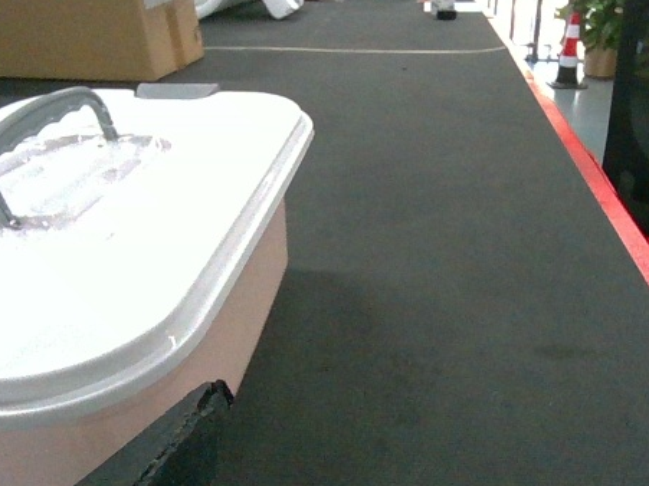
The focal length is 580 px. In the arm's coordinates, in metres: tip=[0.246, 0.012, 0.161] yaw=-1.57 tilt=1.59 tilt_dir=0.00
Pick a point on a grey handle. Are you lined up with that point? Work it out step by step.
Grey handle: at (45, 111)
Spot straight below the gripper: below the image
Gap right in the image ≈ -0.218 m
Gap up in the image ≈ 0.249 m
Image right, in the arm's axes = (cos(yaw), sin(yaw)) = (cos(-1.57), sin(-1.57)) = (0.001, -1.000)
Image up, in the arm's axes = (-sin(yaw), cos(yaw)) = (1.000, 0.001)
Move = gap right × image right + gap up × image up = -0.218 × (0.001, -1.000) + 0.249 × (1.000, 0.001) = (0.249, 0.218) m
New position = tip + move = (0.246, 0.012) + (0.249, 0.218) = (0.495, 0.230) m
Distance to move = √(0.249² + 0.218²) = 0.331 m
Lined up (within 0.02 m)? 0.331 ≥ 0.02, so no
